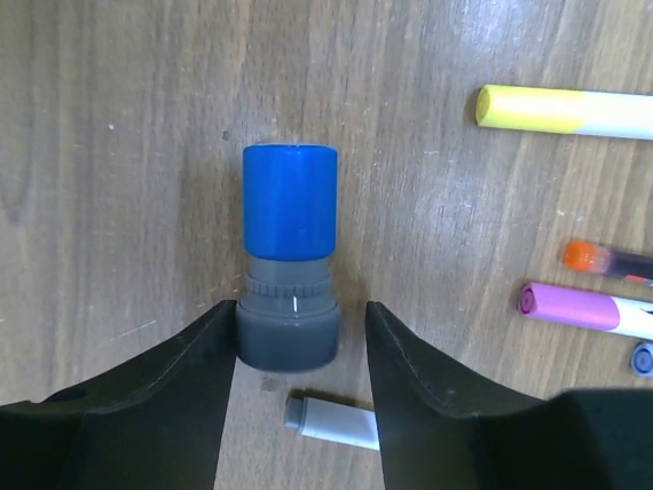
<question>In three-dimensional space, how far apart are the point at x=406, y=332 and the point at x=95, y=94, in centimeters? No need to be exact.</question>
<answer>Approximately 12 centimeters</answer>
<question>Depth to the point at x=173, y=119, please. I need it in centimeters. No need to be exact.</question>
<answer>Approximately 14 centimeters</answer>
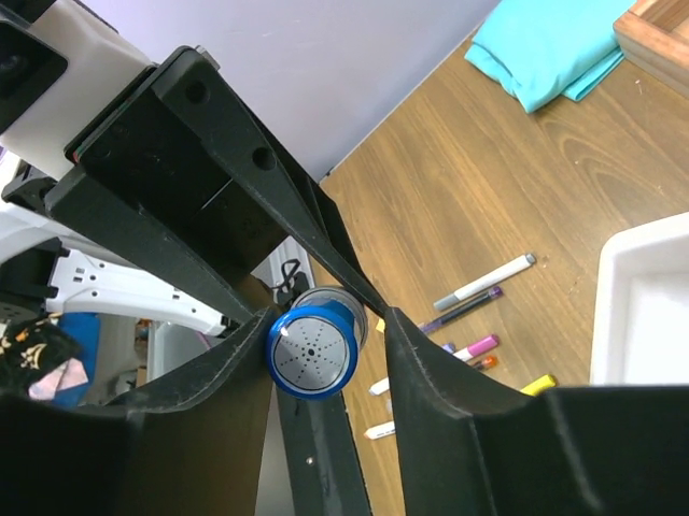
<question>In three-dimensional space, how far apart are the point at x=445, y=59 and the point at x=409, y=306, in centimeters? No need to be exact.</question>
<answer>Approximately 38 centimeters</answer>
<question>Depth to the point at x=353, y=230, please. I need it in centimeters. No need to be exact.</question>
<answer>Approximately 65 centimeters</answer>
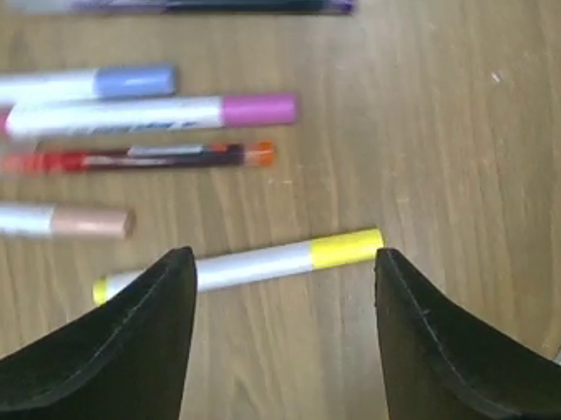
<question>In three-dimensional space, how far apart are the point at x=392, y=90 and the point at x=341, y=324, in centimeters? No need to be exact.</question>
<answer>Approximately 10 centimeters</answer>
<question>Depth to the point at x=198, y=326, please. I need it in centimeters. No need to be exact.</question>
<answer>Approximately 29 centimeters</answer>
